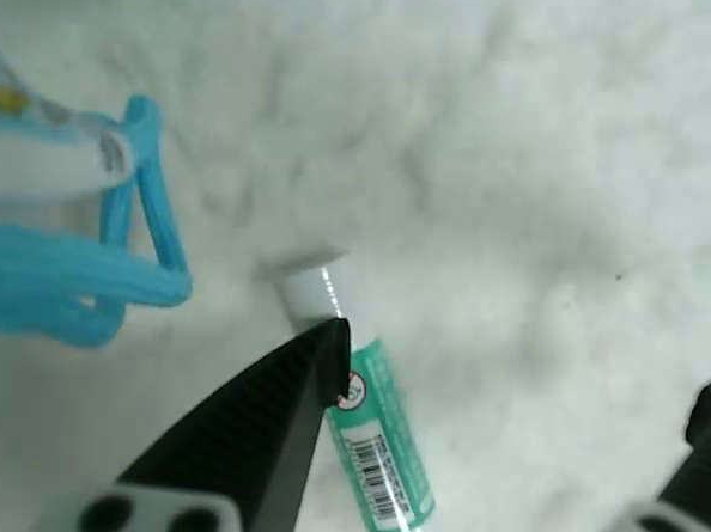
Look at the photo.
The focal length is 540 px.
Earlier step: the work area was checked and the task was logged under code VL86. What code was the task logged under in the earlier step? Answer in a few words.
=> Code VL86
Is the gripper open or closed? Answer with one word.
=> Open
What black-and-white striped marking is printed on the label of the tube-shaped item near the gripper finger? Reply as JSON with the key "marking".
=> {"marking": "barcode"}
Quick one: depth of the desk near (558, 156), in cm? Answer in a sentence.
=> The desk near (558, 156) sits about 13.5 cm away.
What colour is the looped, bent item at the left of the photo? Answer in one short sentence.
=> The looped item is bright blue.
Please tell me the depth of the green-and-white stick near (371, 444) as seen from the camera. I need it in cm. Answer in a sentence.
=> The camera is 14.1 cm from the green-and-white stick near (371, 444).
